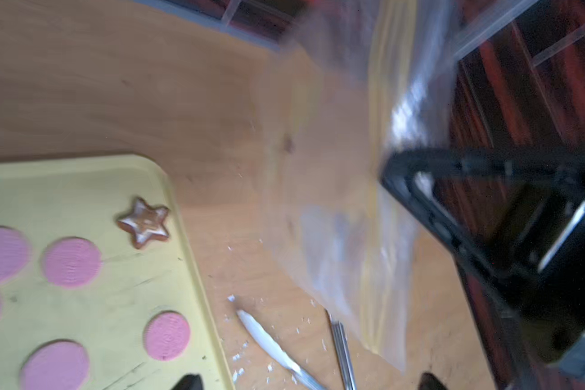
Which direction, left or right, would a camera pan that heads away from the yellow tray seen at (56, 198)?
right
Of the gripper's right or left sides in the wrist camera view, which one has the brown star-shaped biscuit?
left
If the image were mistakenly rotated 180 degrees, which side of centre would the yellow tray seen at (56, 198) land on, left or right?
right
